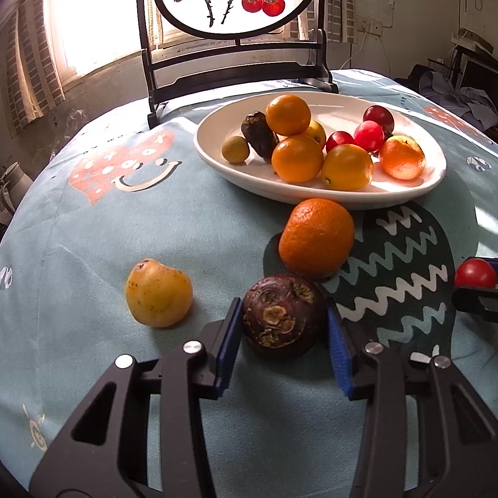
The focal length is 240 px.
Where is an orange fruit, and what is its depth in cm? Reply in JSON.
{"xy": [317, 237], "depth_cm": 11.7}
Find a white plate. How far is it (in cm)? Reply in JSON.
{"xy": [336, 111], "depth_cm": 29.7}
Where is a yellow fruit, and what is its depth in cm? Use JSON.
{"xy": [158, 291], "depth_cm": 10.4}
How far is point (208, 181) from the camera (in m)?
0.20
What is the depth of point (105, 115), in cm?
41.6
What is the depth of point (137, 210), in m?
0.18
